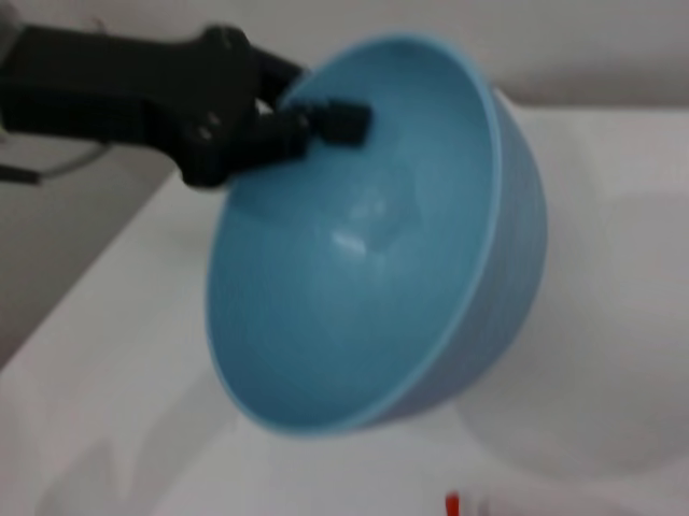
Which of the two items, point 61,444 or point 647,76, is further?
point 61,444

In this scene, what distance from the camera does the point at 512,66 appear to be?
46.1 centimetres

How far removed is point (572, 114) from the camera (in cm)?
44.4

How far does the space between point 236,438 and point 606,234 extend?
27.2cm

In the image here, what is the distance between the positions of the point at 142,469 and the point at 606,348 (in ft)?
1.114

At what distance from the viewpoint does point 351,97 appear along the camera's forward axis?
332 mm

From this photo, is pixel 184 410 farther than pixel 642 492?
Yes

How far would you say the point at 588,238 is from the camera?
1.230 ft

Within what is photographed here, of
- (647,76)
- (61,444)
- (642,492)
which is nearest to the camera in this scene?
(642,492)

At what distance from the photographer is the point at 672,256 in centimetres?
34.0

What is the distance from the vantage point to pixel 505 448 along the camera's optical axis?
33.6 centimetres

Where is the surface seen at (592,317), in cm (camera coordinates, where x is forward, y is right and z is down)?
(34.7, 12.7, 3.1)

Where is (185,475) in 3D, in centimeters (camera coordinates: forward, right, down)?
(45.6, -11.5, 15.0)

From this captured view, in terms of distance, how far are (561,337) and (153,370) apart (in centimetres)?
34.4

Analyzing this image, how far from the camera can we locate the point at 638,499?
291 millimetres

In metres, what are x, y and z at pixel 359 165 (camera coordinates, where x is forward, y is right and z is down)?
(0.351, 0.004, -0.051)

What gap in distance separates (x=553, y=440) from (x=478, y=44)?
0.910ft

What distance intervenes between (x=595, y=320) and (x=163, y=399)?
1.099 feet

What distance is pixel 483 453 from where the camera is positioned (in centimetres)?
34.1

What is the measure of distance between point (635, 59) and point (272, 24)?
310mm

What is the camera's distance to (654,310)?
33.0cm

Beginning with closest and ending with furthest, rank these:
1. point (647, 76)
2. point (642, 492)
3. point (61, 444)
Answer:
1. point (642, 492)
2. point (647, 76)
3. point (61, 444)

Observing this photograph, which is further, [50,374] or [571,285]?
[50,374]
